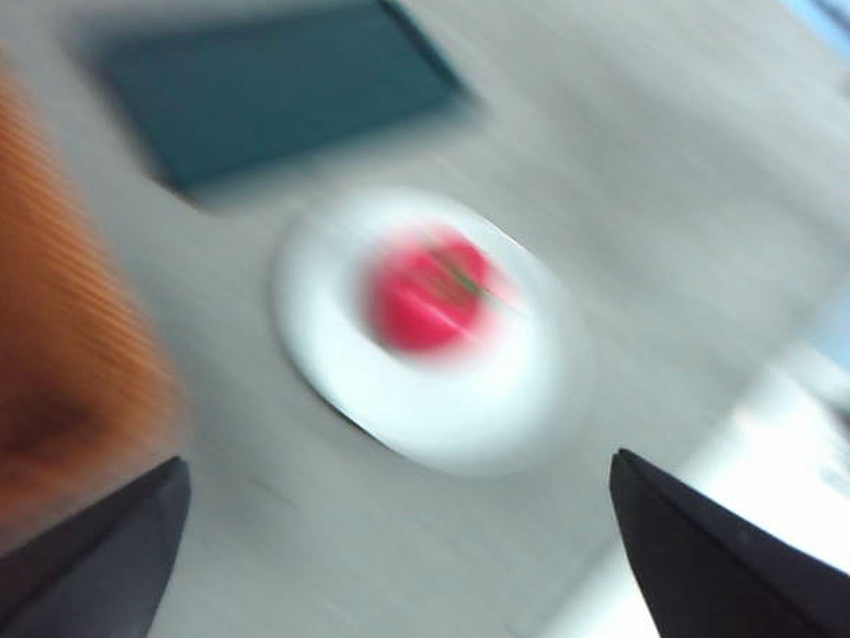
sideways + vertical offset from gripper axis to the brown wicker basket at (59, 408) 16.8 centimeters to the left, 8.2 centimeters down
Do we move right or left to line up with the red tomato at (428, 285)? right
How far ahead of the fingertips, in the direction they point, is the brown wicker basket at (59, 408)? roughly 17.6 centimeters
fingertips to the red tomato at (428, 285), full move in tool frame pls 1.4 centimeters to the right, 4.4 centimeters down, 25.1 centimeters forward
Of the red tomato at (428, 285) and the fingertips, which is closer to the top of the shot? the red tomato at (428, 285)
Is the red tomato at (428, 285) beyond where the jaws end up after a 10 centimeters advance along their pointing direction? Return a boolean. true
